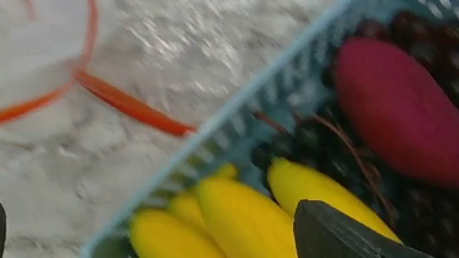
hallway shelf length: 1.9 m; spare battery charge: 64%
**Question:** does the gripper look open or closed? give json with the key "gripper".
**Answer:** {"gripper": "open"}

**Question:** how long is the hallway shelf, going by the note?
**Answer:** 1.9 m

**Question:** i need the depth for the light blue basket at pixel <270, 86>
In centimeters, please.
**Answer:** The z-distance from the camera to the light blue basket at pixel <270, 86> is 30.3 cm.

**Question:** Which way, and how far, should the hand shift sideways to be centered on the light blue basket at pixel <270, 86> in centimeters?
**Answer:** The lateral offset of the light blue basket at pixel <270, 86> from the gripper fingertips is 7.0 cm right.

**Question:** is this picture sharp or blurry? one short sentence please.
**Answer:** the picture is fairly blurry.

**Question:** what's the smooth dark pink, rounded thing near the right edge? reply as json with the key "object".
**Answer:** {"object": "mango-shaped fruit, possibly a toy"}

